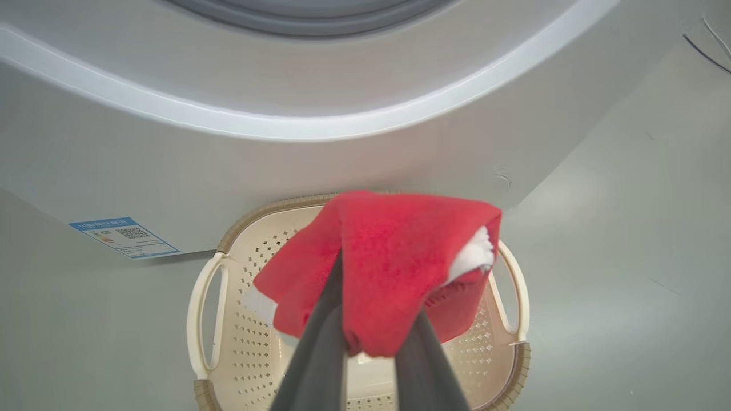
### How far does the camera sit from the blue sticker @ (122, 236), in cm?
30.5

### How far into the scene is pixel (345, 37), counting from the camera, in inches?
7.0

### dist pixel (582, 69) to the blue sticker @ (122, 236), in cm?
47.4

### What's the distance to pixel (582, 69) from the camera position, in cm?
21.1

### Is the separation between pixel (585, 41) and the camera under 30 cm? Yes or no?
Yes.

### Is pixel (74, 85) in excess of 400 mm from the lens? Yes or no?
No.

